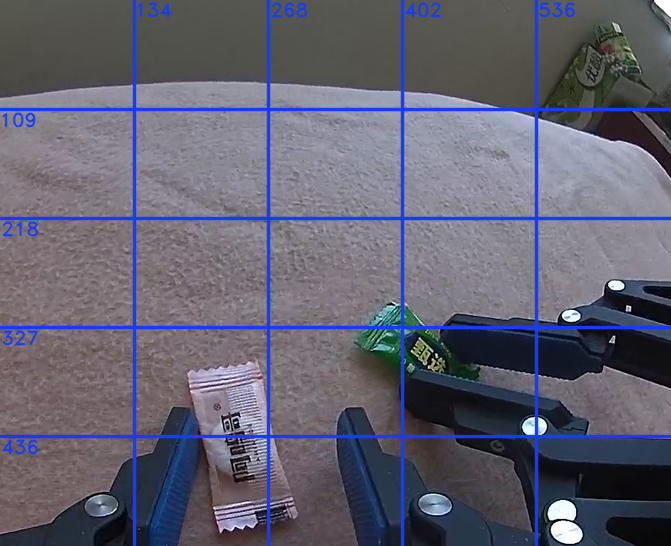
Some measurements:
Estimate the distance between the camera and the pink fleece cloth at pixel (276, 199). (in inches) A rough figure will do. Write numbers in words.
seven inches
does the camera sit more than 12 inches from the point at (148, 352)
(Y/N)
N
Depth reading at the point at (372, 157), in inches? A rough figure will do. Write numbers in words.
nine inches
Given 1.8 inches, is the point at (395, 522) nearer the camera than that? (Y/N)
N
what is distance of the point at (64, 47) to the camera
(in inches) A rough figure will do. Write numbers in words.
eighteen inches
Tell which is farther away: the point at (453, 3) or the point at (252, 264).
the point at (453, 3)
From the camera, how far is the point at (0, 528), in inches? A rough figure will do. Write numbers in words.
three inches
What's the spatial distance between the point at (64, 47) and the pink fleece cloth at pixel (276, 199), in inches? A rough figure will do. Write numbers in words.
twenty inches
